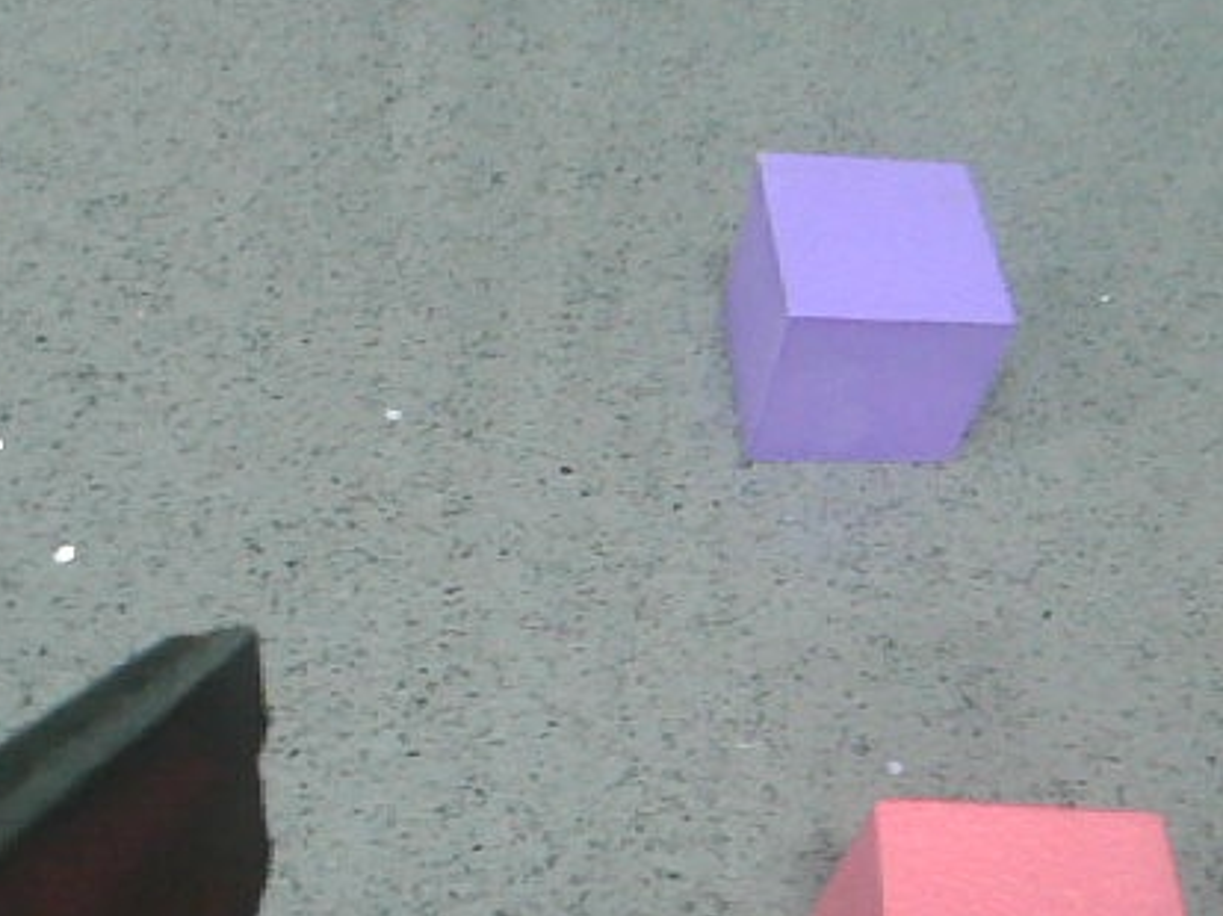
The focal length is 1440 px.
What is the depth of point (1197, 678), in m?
0.381
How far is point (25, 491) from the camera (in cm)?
35.5
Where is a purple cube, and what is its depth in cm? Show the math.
Location: (869, 317)
Endpoints: (871, 161), (871, 459)
Apparent size = 459 - 161 = 298 px
True size ≈ 8.2 cm
Depth = focal length * true size / apparent size = 1440 * 8.2 / 298 = 39.6 cm
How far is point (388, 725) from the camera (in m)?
0.332
